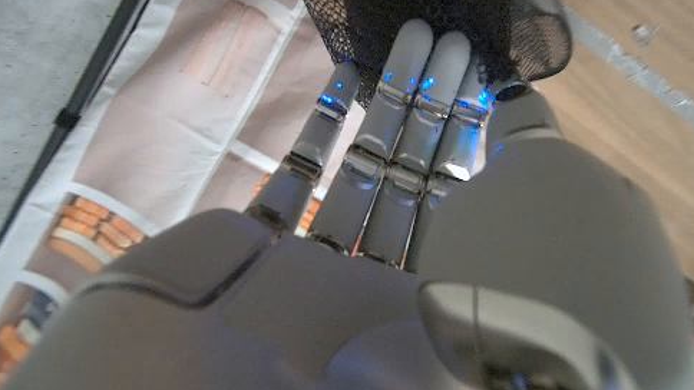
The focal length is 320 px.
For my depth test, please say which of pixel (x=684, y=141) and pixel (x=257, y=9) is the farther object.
Pixel (x=257, y=9).
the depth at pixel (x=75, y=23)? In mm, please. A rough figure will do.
575 mm.
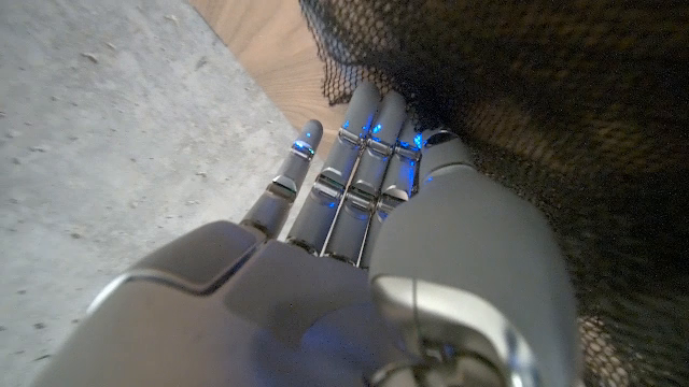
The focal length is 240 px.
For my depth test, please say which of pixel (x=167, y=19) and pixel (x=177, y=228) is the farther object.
Pixel (x=177, y=228).
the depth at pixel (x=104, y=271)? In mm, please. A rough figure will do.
295 mm.
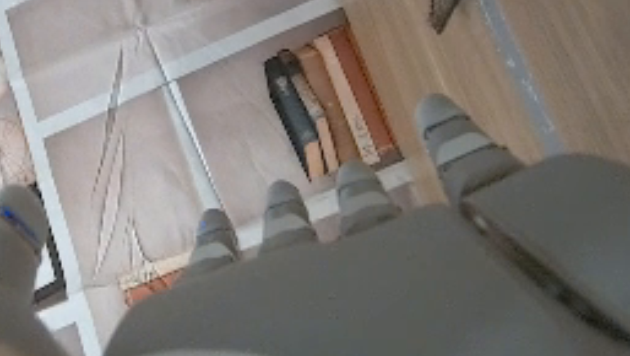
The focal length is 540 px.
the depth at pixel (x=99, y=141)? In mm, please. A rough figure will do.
526 mm.
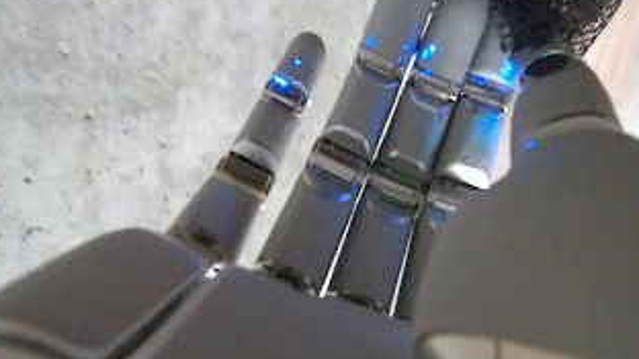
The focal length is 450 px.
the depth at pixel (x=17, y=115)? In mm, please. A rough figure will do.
395 mm.
